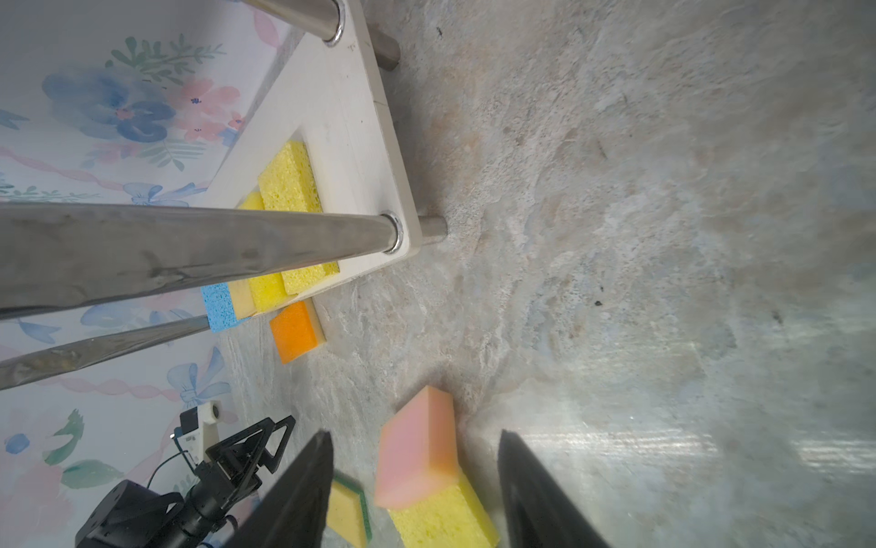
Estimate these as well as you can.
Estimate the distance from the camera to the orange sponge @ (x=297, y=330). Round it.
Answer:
Somewhere near 45 centimetres.
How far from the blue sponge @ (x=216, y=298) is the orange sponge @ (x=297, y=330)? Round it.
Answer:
Around 14 centimetres.
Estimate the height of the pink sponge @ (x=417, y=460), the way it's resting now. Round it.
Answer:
It's 7 centimetres tall.
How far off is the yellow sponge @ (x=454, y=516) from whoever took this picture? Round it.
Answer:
Around 28 centimetres.
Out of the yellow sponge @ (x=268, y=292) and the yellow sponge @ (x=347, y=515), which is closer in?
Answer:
The yellow sponge @ (x=268, y=292) sits closer.
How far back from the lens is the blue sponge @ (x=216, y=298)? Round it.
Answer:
I'd estimate 47 centimetres.
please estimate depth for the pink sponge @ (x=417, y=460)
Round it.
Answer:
The depth is 26 centimetres.
